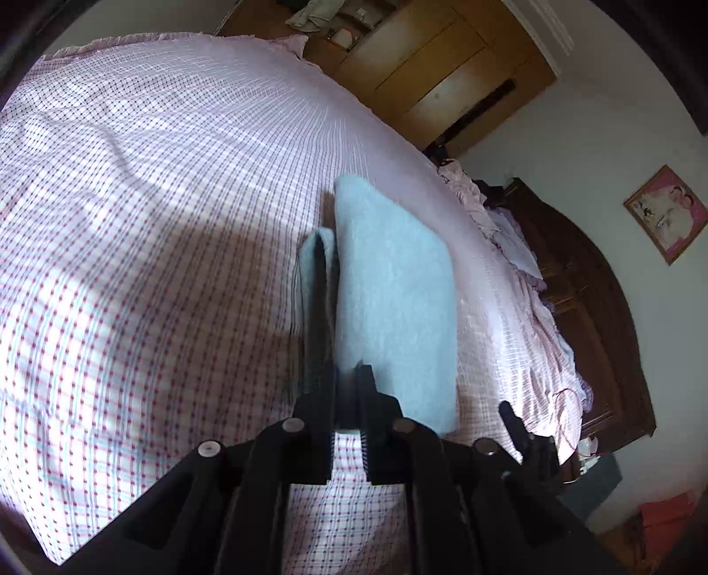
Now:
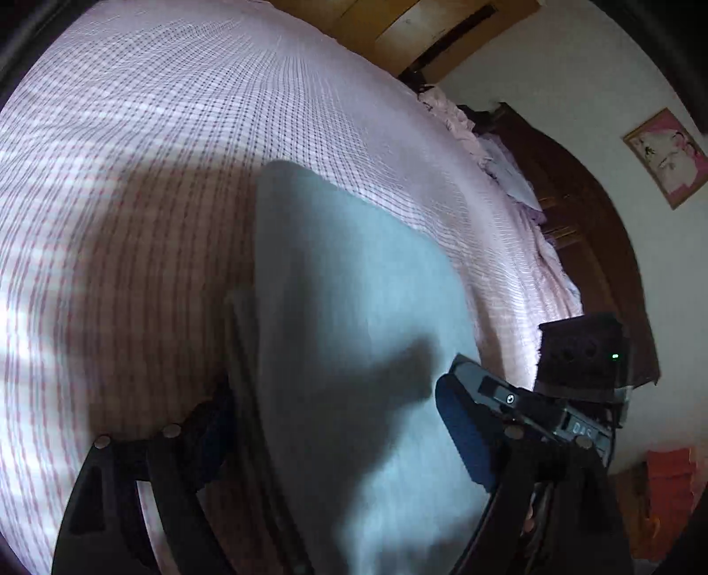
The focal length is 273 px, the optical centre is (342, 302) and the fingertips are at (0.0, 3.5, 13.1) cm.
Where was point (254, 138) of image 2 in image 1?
[311, 186]
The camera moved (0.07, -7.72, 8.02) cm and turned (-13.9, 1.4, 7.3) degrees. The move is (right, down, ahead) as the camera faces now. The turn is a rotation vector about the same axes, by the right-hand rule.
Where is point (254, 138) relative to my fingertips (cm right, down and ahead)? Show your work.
Same point in image 1: (311, 186)
Lens distortion: too large to triangulate
Depth by eye ≈ 17.6 cm
Right of the camera ≈ -6.8 cm
Down from the camera ≈ -12.8 cm
Offset = (right, down, depth) - fingertips = (-6.8, -12.8, 17.6) - (0.0, 3.5, 13.1) = (-6.8, -16.3, 4.5) cm
If I closed now, would that point be between the fingertips? no
